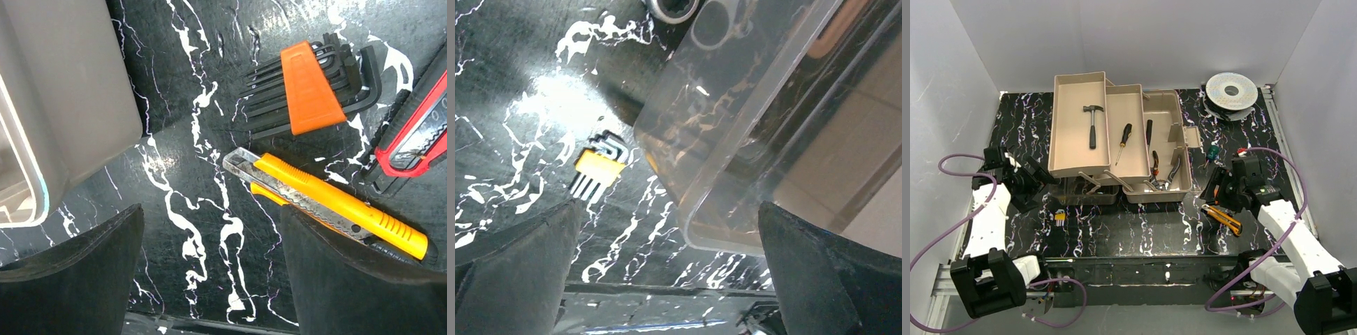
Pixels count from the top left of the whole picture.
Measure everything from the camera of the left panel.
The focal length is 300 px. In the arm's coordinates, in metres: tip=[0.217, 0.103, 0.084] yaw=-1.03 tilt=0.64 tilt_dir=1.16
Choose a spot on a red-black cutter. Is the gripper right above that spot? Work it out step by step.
Red-black cutter: pixel (442, 97)
Going straight down, the gripper lands at: (237, 167)
Error right in the image ≈ 0.104 m
Error up in the image ≈ 0.051 m
Image right, in the arm's axes = (cos(yaw), sin(yaw)) = (cos(-1.03), sin(-1.03)) = (0.515, -0.857)
Image up, in the arm's axes = (-sin(yaw), cos(yaw)) = (0.857, 0.515)
Move = error right × image right + error up × image up = 0.104 × (0.515, -0.857) + 0.051 × (0.857, 0.515) = (0.097, -0.063) m
New position = tip + move = (0.217, 0.103) + (0.097, -0.063) = (0.314, 0.040) m
Length of the move = √(0.097² + (-0.063)²) = 0.116 m
Lined up (within 0.02 m)? 0.116 ≥ 0.02, so no
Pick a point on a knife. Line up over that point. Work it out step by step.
Knife: pixel (337, 202)
Going straight down, the gripper lands at: (237, 167)
Error right in the image ≈ 0.065 m
Error up in the image ≈ -0.014 m
Image right, in the arm's axes = (cos(yaw), sin(yaw)) = (cos(-1.03), sin(-1.03)) = (0.515, -0.857)
Image up, in the arm's axes = (-sin(yaw), cos(yaw)) = (0.857, 0.515)
Move = error right × image right + error up × image up = 0.065 × (0.515, -0.857) + (-0.014) × (0.857, 0.515) = (0.021, -0.063) m
New position = tip + move = (0.217, 0.103) + (0.021, -0.063) = (0.238, 0.040) m
Length of the move = √(0.021² + (-0.063)²) = 0.066 m
Lined up before the move (within 0.02 m)? 0.066 ≥ 0.02, so no
